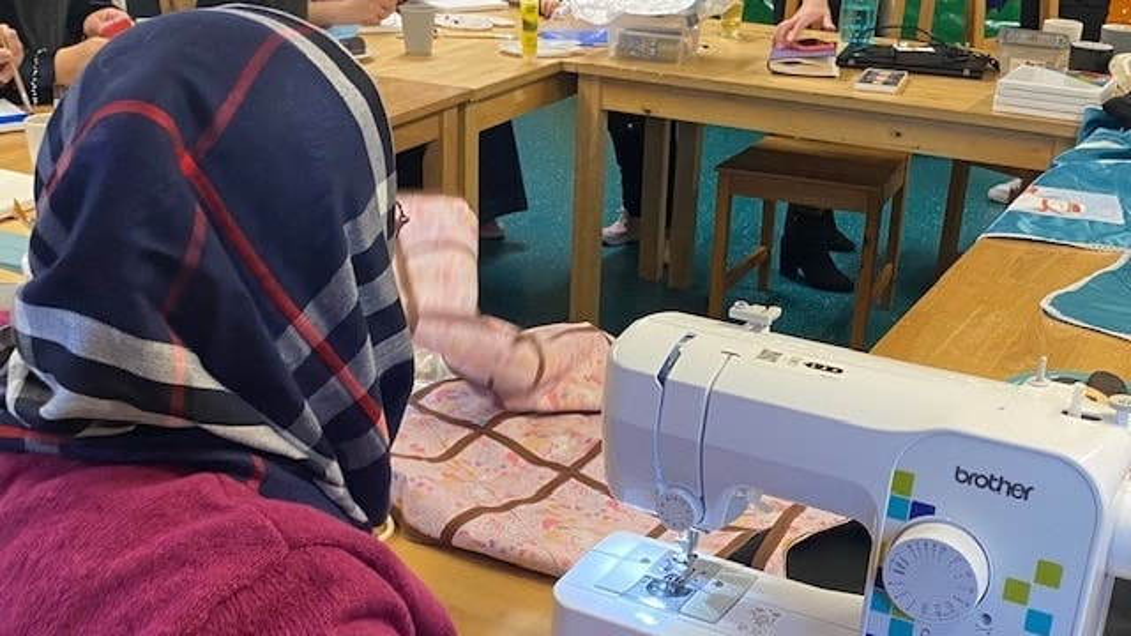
**Whats the length of the plastic storage box at pixel (656, 36)
I need it in m. A rough figure will do. Tell me briefly.**
About 0.2 m.

**More than 0.091 m wide: is that true of the black shoe at pixel (810, 255)?**
yes

**Estimate the real-world distance between the plastic storage box at pixel (656, 36) and the black shoe at pixel (810, 255). I need it in m. A rough figure will do. Answer in a sentence.**
That's roughly 1.0 m.

**Estimate depth: the plastic storage box at pixel (656, 36). I need it in m. A rough figure will do. Tell me briefly.**
Close to 4.0 m.

